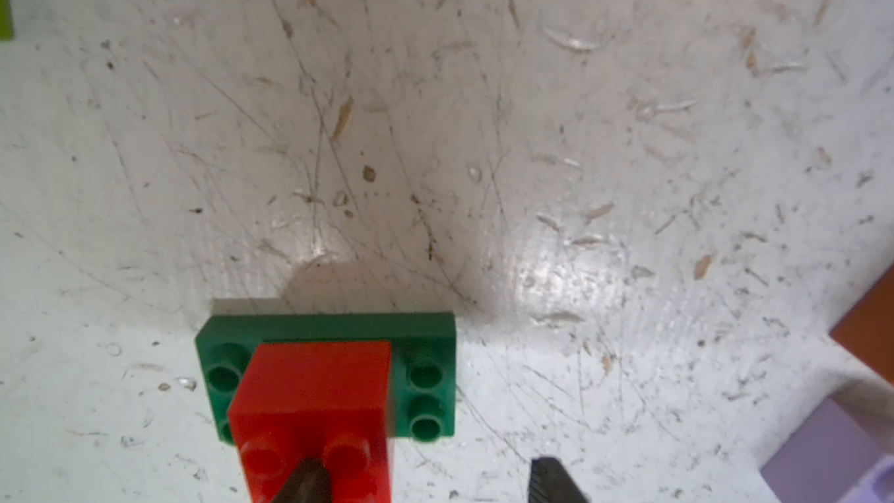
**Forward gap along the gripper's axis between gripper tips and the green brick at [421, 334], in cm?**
2.2 centimeters

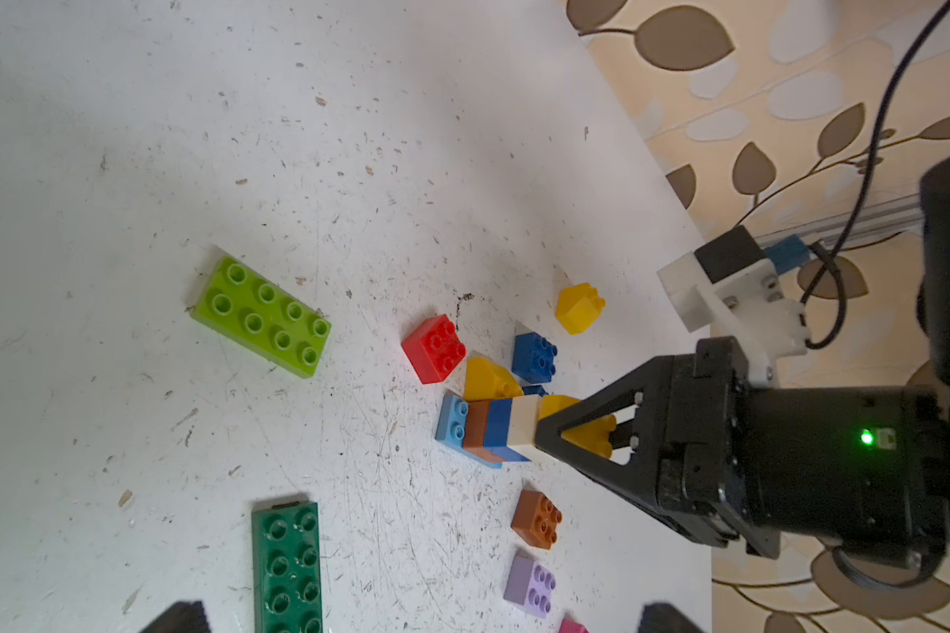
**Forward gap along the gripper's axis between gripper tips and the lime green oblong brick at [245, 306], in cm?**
14.3 centimeters

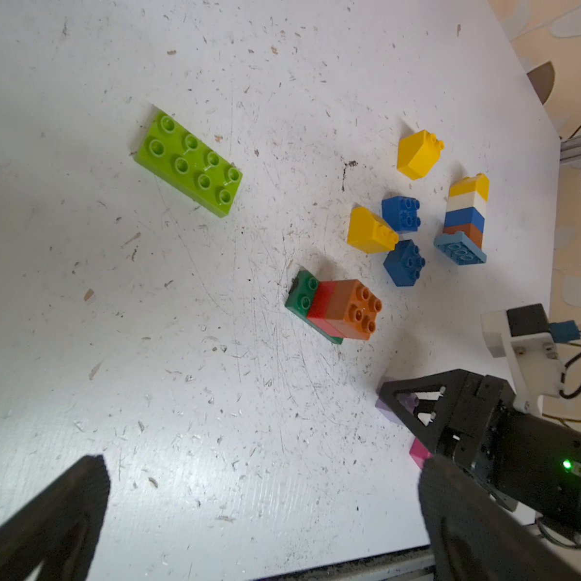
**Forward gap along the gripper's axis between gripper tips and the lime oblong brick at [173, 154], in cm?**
14.6 centimeters

